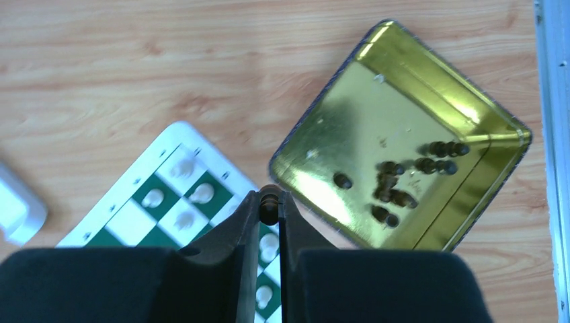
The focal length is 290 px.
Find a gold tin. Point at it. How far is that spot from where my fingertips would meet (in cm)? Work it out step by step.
Where the fingertips would meet: pixel (270, 198), depth ≈ 14.9 cm
Gold tin: pixel (396, 102), depth ≈ 29.4 cm
Forward = object depth - fingertip depth = 29.4 - 14.9 = 14.5 cm
Right of the fingertips ≈ 12.3 cm
Down from the fingertips ≈ -7.8 cm
Distance = sqrt(forward^2 + right^2 + down^2) = sqrt(14.5^2 + 12.3^2 + (-7.8)^2) = 20.6 cm
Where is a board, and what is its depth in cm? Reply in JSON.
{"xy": [121, 223], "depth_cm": 28.9}
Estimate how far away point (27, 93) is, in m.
0.287
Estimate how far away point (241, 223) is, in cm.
9.8
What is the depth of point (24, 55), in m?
0.286
